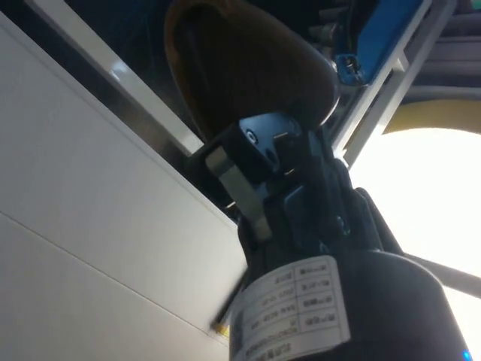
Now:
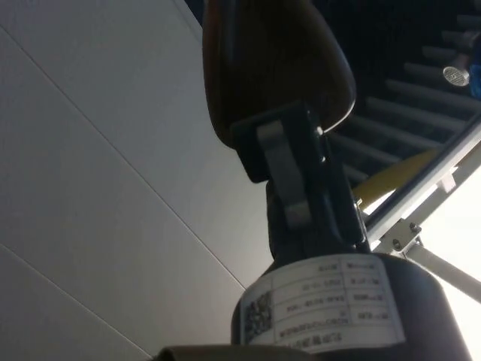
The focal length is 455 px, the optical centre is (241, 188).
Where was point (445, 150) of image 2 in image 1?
[331, 136]
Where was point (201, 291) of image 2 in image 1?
[131, 331]
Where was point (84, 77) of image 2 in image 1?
out of view
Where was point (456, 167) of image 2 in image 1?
[345, 149]
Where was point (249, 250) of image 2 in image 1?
[171, 277]
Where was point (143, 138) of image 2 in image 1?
[27, 193]
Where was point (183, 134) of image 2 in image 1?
[70, 179]
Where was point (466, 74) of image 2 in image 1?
[332, 64]
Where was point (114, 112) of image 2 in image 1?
out of view
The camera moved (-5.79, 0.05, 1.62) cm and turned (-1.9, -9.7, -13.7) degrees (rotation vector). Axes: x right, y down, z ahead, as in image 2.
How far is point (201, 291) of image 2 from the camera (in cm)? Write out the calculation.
In image 1: (131, 331)
Lens distortion: small
With the camera's turn undone = (131, 331) rotated by (1.9, 9.7, 13.7) degrees = (183, 291)
Disparity in x = 183 − 201 = -18 px
Pixels from centre = 183 − 241 = -58 px
Depth = (focal length × move right − pixels from centre × move ahead) / disparity = (455 × (-5.79) − (-58) × 1.62) / (-18) = (-2634.45 − (-93.96)) / (-18) = -2540.49 / (-18) = 141.1 cm
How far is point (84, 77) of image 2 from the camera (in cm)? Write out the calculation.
In image 1: out of view, so can't triangulate
Depth by eye ≈ 107.8 cm
